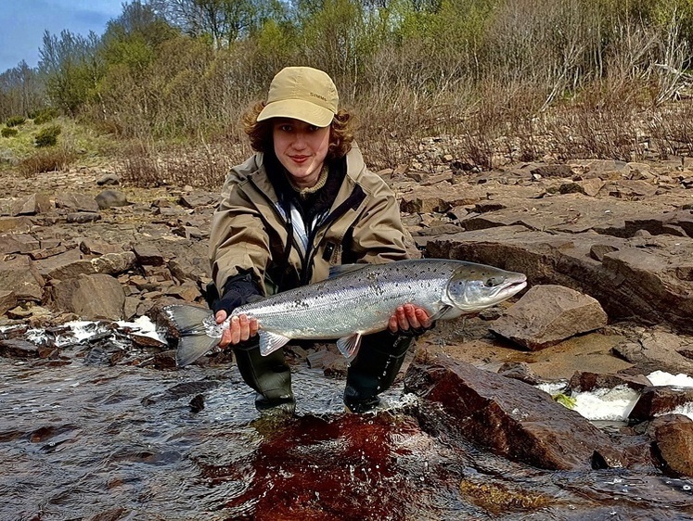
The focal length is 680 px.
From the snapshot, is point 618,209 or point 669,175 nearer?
point 618,209

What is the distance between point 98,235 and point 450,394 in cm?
983

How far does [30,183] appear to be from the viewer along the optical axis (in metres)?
22.8

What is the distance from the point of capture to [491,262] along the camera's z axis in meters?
7.05

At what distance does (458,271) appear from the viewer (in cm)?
371

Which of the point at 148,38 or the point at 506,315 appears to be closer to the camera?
the point at 506,315

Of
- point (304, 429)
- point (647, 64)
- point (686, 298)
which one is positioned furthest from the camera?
point (647, 64)

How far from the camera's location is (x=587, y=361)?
533cm

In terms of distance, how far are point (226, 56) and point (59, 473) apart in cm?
3720

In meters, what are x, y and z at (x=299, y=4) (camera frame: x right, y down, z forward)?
(-3.18, -17.27, 45.94)

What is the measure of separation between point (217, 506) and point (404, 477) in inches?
38.9

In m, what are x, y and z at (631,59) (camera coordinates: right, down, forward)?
(9.37, -6.61, 22.45)

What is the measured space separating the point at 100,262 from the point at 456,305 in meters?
6.37

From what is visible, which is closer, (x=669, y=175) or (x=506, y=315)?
(x=506, y=315)

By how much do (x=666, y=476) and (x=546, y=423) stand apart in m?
0.64

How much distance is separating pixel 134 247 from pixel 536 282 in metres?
5.52

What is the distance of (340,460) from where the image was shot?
12.6 feet

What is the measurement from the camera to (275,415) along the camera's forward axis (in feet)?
15.0

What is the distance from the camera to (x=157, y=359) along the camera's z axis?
6.24 m

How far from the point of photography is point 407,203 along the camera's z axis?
39.8ft

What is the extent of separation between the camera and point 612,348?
5480 millimetres

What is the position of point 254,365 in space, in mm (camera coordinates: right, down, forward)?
(-591, 677, 4391)

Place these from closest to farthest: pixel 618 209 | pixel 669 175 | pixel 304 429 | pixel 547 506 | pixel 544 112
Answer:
pixel 547 506 → pixel 304 429 → pixel 618 209 → pixel 669 175 → pixel 544 112
